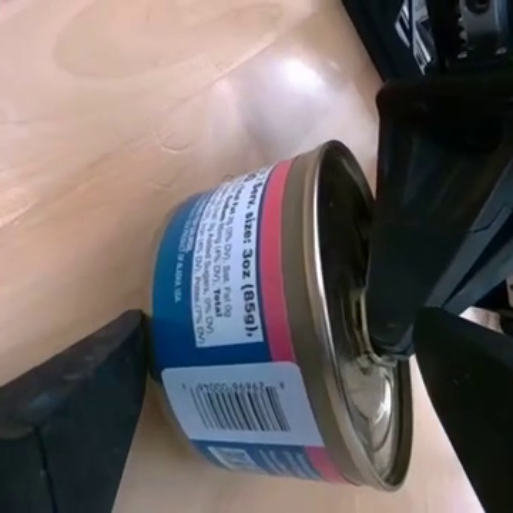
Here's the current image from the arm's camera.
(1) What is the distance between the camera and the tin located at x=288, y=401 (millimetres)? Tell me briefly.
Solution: I'd estimate 95 mm.
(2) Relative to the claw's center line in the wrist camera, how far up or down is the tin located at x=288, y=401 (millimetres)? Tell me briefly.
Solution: Approximately 5 mm down.
